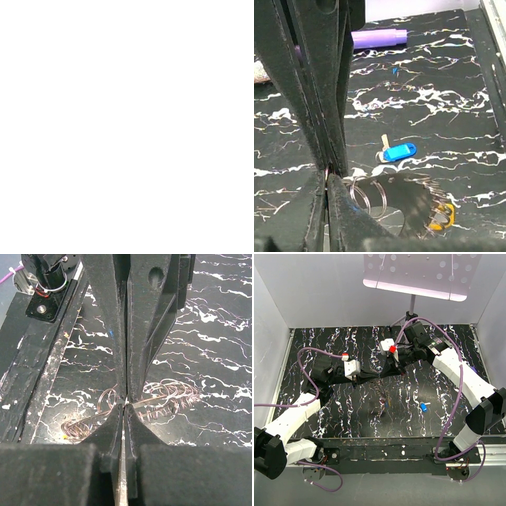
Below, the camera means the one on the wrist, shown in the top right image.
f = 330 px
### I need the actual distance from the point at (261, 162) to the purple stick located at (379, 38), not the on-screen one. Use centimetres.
32.8 centimetres

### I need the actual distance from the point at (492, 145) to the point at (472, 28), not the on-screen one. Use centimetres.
30.4 centimetres

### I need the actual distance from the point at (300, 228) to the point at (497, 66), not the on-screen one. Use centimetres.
57.0 centimetres

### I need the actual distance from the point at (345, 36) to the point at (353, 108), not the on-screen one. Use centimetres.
38.9 centimetres

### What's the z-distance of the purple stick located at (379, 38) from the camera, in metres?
0.647 metres

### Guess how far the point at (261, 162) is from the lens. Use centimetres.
50.0 centimetres

